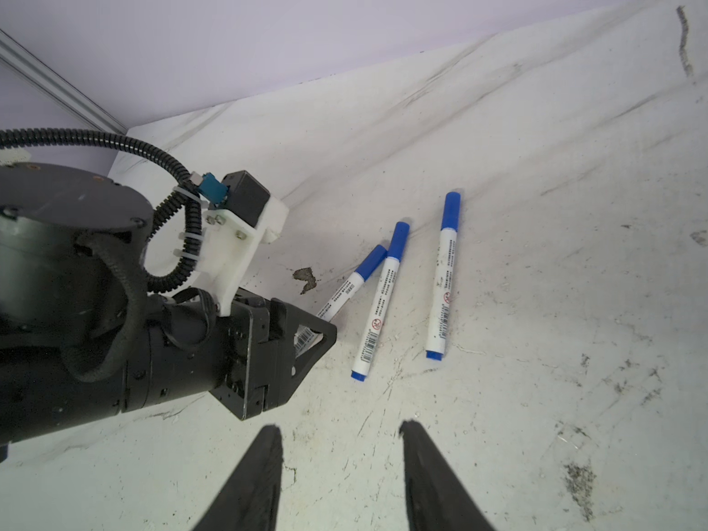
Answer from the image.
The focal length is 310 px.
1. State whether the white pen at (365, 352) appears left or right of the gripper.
With the gripper as reference, the white pen at (365, 352) sits to the right.
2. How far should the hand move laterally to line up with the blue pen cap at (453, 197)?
Measured sideways from the fingers, the position of the blue pen cap at (453, 197) is 10.6 cm to the right.
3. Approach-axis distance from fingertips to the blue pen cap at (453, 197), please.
The blue pen cap at (453, 197) lies ahead of the gripper tips, along the gripper axis, by 20.6 cm.
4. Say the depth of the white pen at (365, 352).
From where the picture was taken, the white pen at (365, 352) is about 26.3 cm away.
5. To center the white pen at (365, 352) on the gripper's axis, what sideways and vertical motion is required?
To center the white pen at (365, 352) on the tool axis, the gripper moves 2.6 cm to the right and 9.5 cm down.
